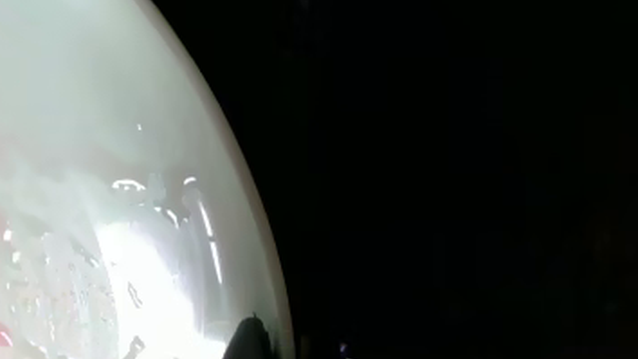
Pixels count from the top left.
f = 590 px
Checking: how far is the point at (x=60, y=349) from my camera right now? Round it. 0.11 metres.
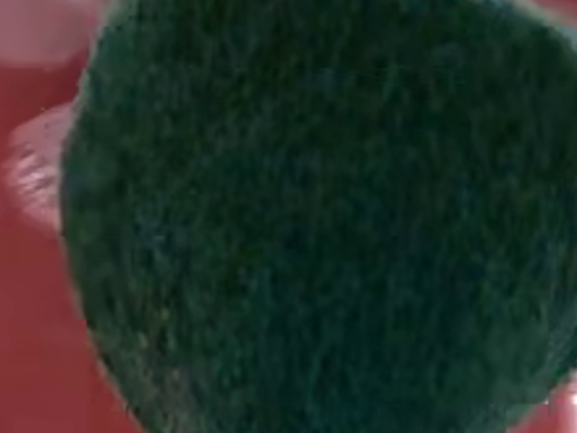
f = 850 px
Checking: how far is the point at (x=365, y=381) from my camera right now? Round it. 0.08 metres.
